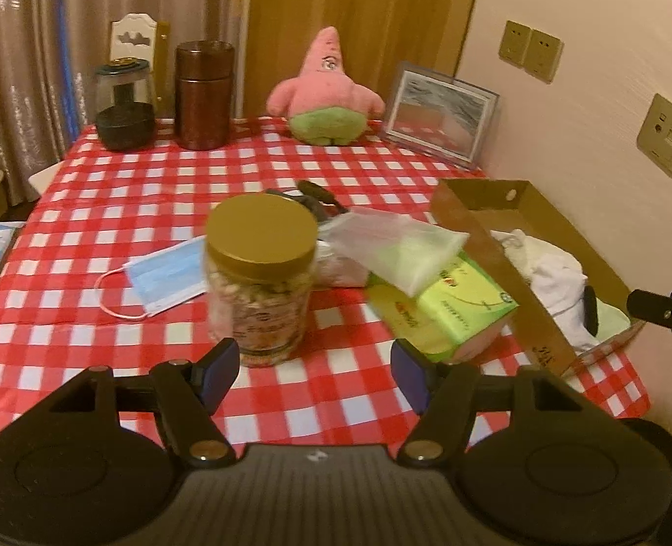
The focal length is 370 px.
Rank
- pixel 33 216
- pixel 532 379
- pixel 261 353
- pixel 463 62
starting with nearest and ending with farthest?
pixel 532 379
pixel 261 353
pixel 33 216
pixel 463 62

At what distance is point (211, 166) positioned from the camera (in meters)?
0.578

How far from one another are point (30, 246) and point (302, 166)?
460mm

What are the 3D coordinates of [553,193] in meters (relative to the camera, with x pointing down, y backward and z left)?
(-0.136, -0.557, -0.390)

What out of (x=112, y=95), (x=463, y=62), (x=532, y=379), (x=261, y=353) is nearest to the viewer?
(x=532, y=379)

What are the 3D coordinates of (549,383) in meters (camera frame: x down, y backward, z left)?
(0.030, -0.083, -0.057)

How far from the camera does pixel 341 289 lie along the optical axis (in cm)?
42.5

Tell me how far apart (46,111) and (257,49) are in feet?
4.310

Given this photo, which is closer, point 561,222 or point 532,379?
point 532,379

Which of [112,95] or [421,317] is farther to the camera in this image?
[112,95]

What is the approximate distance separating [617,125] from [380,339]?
477 millimetres

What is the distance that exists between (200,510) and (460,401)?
0.202 feet

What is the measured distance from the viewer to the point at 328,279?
16.18 inches

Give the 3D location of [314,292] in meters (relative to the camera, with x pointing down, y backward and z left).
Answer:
(0.022, -0.416, 0.024)

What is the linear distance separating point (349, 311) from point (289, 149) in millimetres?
381

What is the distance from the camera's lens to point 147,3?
103.2 cm

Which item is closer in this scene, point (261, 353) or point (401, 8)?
point (261, 353)

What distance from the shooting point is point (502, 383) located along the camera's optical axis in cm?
9.0

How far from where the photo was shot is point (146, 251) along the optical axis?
0.417 metres

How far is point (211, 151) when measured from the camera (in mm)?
615

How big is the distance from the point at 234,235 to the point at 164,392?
0.663 ft

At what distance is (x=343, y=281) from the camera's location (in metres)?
0.417

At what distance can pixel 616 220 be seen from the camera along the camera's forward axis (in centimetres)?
43.0
